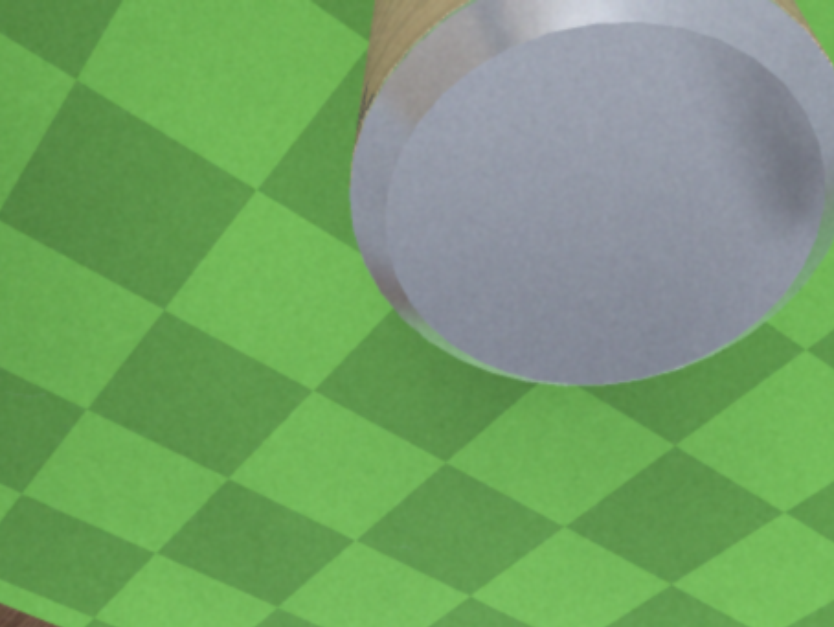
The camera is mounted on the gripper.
1. Would you say the surface at [28, 162] is less than 50 cm from the gripper's fingertips?
Yes
2. Looking down the gripper's axis, how far ahead of the tips is the surface at [697, 296]? Answer in centimeters. Round it. Number only.
3
3. left/right distance from the fingertips to the surface at [697, 296]
Answer in centimeters. Round it. Number only. Use signs: + is left.
-3
